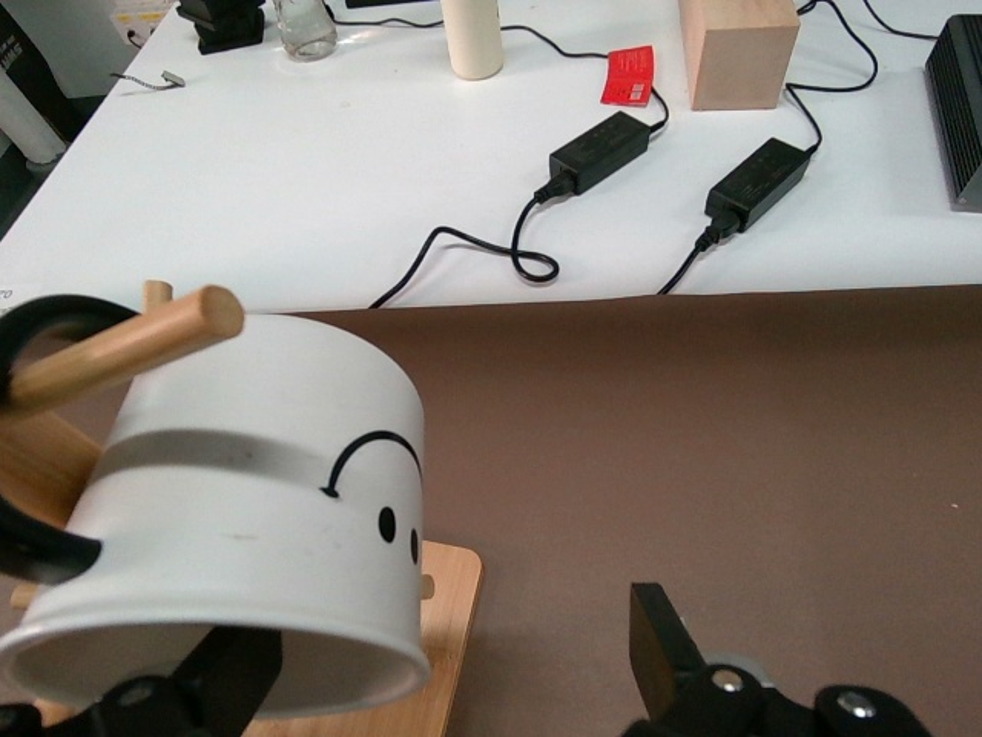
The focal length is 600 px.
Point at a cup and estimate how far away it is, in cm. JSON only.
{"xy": [253, 495], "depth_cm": 12.9}
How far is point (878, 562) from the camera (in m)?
0.377
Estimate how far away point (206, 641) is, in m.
0.122
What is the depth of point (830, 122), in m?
0.635
